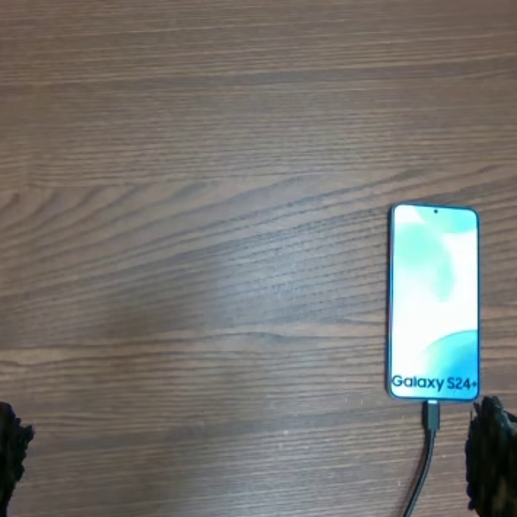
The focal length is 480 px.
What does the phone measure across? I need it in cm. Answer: around 7.5 cm
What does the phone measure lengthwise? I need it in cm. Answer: around 15.7 cm
